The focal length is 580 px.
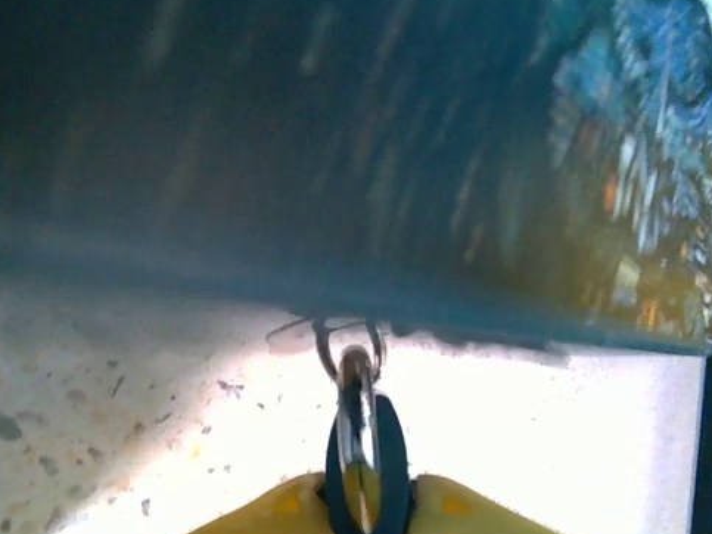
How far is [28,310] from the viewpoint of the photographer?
85mm

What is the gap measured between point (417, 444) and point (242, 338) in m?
0.075

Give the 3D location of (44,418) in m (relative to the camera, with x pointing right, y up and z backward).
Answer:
(-0.048, -0.023, -0.087)

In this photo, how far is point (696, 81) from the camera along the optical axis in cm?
8.7

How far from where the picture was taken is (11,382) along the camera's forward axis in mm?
83

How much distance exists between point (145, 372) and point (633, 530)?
38.4 cm

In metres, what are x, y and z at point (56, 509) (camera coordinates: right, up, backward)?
(-0.047, -0.038, -0.088)

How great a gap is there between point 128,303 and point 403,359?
0.269 ft

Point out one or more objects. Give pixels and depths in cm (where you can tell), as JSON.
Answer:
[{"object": "padlock", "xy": [338, 338]}, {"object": "key", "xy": [366, 459], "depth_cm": 7.6}]

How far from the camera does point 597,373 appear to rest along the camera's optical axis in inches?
11.33

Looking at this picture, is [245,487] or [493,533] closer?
[493,533]

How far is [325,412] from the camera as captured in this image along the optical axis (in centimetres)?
13.4

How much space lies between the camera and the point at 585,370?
0.274m

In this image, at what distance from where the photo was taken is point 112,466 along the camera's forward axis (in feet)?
0.312

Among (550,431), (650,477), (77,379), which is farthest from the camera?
(650,477)

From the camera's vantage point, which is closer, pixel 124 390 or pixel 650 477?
pixel 124 390

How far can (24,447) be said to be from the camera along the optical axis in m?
0.085
